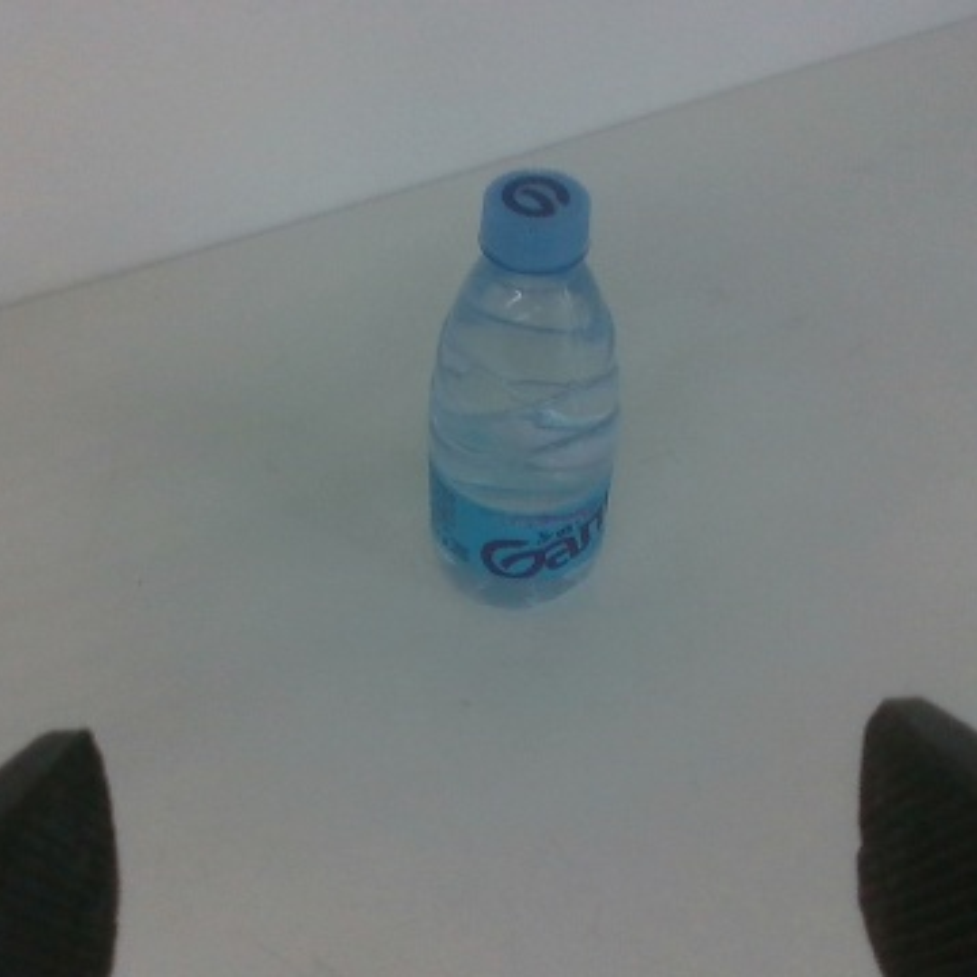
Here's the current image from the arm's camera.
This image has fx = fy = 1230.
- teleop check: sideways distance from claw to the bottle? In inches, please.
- right by 0.6 inches
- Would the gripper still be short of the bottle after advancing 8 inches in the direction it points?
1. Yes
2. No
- 1. Yes
